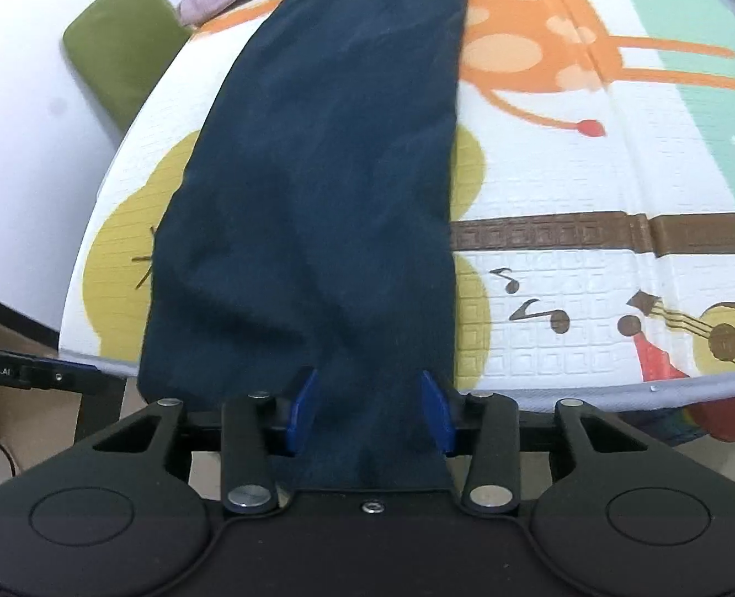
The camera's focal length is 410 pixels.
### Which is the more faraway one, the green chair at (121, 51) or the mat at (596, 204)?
the green chair

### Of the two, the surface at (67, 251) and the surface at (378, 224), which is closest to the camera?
the surface at (378, 224)

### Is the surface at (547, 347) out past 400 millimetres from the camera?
no

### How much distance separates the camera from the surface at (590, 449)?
67 millimetres

